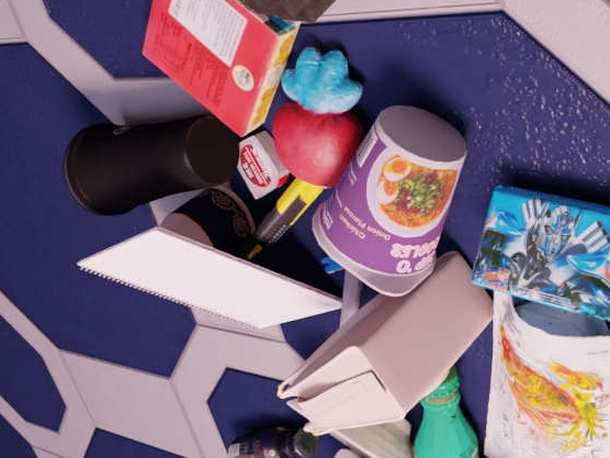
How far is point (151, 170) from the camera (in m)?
1.042
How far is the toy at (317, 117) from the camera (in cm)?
94.3
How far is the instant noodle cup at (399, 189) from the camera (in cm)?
88.9
